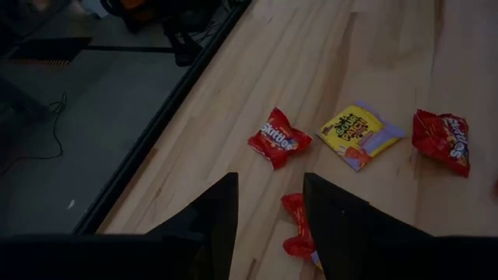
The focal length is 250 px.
(1) How far to the left or right of where the gripper is pointing is the pinched red packet at column 278, row 140 (metres)? Tell me briefly.
Solution: Maybe 0.028 meters to the right.
(2) How far to the left or right of where the gripper is pointing is the red wrapper at column 440, row 137 (metres)? Tell me briefly.
Solution: Maybe 0.197 meters to the right.
(3) How far must you still advance to be level with the red wrapper at column 440, row 137 (metres)? Tell me briefly.
Solution: About 0.164 meters, forward only.
